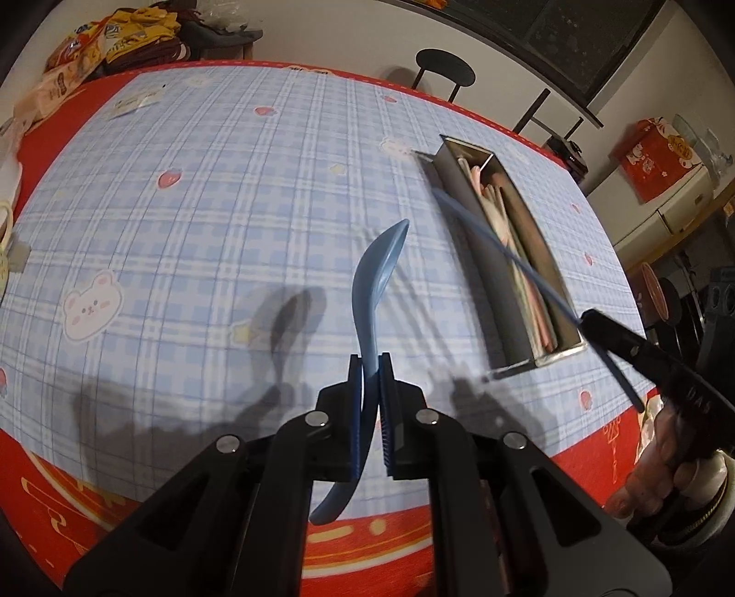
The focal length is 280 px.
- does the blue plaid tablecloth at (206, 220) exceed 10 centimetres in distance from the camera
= yes
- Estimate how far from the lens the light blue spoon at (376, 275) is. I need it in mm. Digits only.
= 122
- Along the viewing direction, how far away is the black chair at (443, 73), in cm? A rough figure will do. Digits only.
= 83
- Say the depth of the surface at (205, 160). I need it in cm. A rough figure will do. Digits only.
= 23
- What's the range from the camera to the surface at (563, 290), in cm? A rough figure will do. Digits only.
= 25
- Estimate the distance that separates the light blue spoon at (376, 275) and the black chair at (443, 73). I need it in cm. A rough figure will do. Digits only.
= 116
